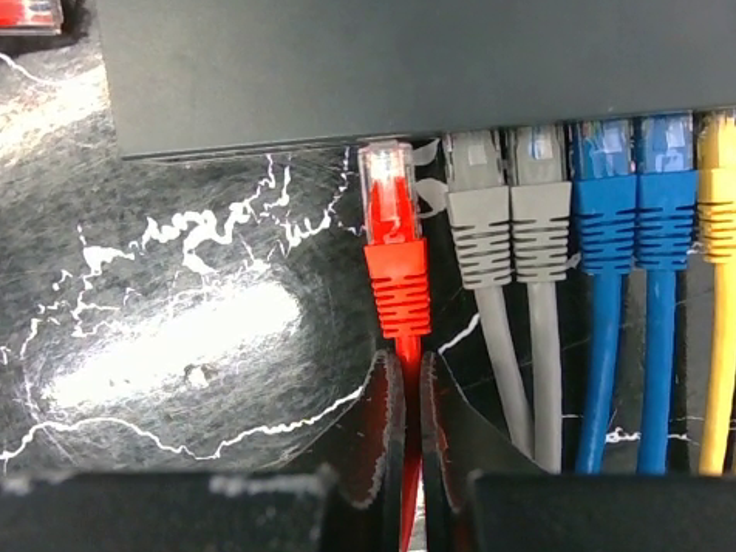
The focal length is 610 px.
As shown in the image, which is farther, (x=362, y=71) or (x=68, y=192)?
(x=68, y=192)

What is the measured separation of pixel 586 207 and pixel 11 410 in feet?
0.482

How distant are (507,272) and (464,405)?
41mm

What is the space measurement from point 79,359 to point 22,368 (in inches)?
0.56

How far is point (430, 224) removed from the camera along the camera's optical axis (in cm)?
14.8

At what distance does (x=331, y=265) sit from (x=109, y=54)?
0.064 metres

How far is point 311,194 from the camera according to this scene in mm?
148

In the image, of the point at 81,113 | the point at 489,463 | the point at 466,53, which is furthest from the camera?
the point at 81,113

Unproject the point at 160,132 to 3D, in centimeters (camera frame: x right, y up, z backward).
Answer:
(-4.0, 2.8, -12.1)

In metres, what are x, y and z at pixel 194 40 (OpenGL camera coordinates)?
(-0.033, 0.045, -0.119)

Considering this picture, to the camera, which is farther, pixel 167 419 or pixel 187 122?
pixel 167 419

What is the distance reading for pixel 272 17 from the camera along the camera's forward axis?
0.118 meters

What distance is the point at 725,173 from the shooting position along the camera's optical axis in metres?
0.127

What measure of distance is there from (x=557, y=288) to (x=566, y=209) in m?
0.027

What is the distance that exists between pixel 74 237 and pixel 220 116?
0.180 ft

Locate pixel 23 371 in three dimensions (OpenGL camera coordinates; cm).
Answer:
(-8.4, -2.4, -15.5)

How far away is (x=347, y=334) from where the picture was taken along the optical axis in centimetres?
15.2

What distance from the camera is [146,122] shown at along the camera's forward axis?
12.1 cm

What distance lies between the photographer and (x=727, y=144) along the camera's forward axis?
0.127 metres

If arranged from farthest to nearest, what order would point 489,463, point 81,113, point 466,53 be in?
point 81,113
point 466,53
point 489,463

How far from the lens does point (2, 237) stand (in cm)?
15.0

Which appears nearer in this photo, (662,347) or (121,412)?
(662,347)

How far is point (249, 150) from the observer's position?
0.413ft
